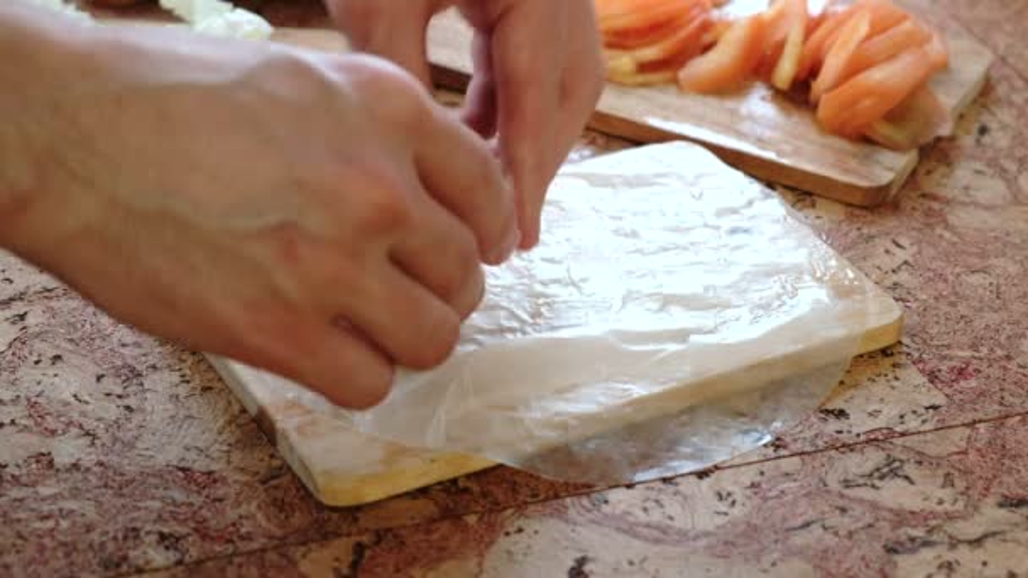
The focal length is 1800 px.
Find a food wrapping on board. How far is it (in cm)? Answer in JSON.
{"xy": [636, 332], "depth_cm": 67.1}
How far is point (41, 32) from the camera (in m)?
0.50
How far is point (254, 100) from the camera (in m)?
0.50
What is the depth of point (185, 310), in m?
0.52
